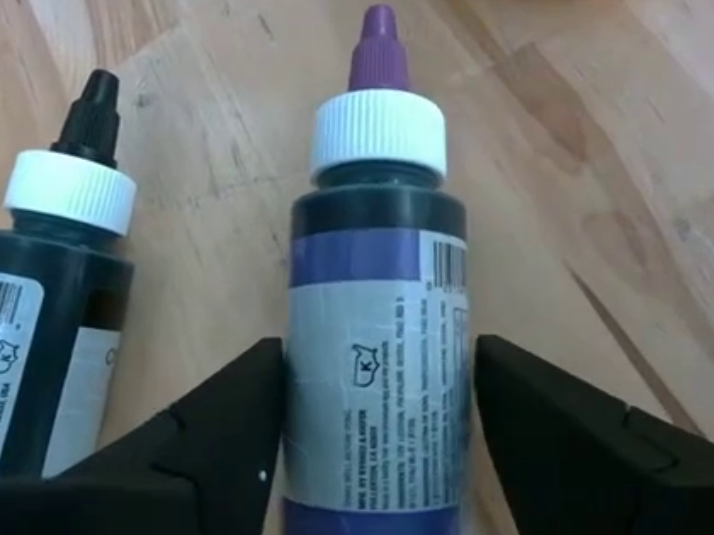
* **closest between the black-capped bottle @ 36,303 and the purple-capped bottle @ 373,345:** the purple-capped bottle
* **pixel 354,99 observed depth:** 10.1 cm
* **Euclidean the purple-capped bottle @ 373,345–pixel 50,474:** 7.7 cm
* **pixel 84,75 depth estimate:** 15.9 cm
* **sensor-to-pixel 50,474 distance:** 11.2 cm
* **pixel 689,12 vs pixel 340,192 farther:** pixel 689,12
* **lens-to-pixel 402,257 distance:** 9.3 cm
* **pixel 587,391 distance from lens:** 8.1 cm
